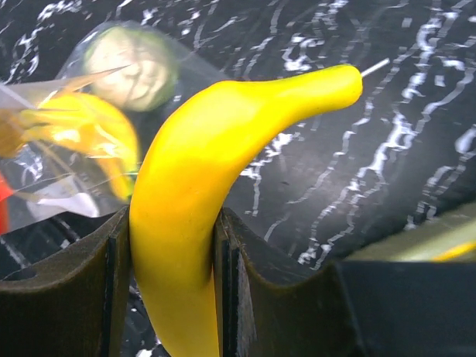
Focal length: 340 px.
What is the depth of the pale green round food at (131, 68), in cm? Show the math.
Actual size ~ 9.4 cm
Opposite edges: (83, 61), (177, 76)
Apparent size = sqrt((177 - 83)**2 + (76 - 61)**2) = 95 px
Depth = focal length * actual size / apparent size = 340 * 9.4 / 95 = 33.6 cm
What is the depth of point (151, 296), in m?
0.130
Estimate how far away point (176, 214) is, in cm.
11.5
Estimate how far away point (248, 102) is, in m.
0.111
